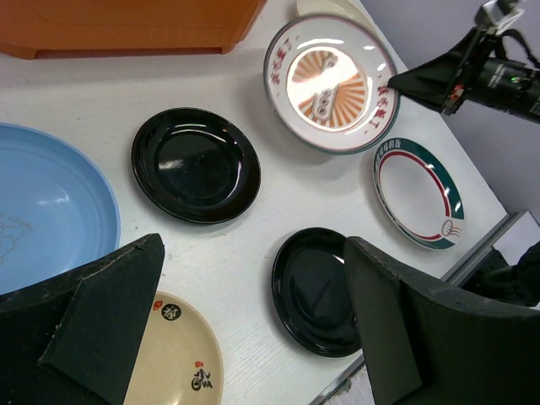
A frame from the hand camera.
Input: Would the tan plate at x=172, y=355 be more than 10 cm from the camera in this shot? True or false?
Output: true
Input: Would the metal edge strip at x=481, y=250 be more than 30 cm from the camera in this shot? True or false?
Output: true
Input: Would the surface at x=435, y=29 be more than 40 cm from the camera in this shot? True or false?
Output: true
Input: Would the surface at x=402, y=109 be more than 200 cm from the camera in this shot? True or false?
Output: false
